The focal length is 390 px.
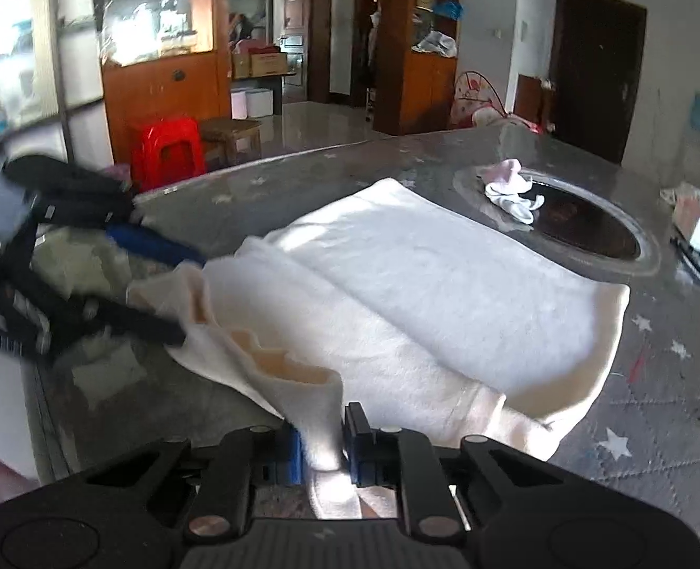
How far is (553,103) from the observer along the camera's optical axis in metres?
3.47

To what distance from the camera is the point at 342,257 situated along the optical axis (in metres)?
0.30

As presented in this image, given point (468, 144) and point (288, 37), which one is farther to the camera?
point (288, 37)

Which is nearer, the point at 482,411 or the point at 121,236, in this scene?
the point at 482,411

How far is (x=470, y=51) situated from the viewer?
3.18 m

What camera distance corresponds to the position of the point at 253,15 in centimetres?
370.3

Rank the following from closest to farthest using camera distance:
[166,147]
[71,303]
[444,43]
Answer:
[71,303]
[166,147]
[444,43]

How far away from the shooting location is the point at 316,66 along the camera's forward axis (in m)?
4.39

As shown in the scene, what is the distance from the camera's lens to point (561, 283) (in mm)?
299

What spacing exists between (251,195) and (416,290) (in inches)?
9.13

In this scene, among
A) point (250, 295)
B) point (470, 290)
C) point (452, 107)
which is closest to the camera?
point (250, 295)

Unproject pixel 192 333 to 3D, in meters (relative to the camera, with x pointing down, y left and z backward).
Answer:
(0.025, 0.081, -0.189)

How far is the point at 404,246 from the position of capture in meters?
0.33

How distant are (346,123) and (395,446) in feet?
12.85

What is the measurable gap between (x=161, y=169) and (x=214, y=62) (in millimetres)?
757

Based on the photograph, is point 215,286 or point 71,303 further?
point 215,286

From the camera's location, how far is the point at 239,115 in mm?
3539

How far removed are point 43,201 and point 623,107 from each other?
466.8 cm

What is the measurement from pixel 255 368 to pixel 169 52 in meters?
2.26

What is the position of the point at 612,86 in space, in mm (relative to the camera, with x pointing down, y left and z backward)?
(-2177, -2840, -3075)

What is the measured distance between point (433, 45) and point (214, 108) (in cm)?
225.9

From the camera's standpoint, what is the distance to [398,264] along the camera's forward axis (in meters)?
0.30

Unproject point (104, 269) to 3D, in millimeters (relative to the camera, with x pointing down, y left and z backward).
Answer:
(-17, 208, -286)
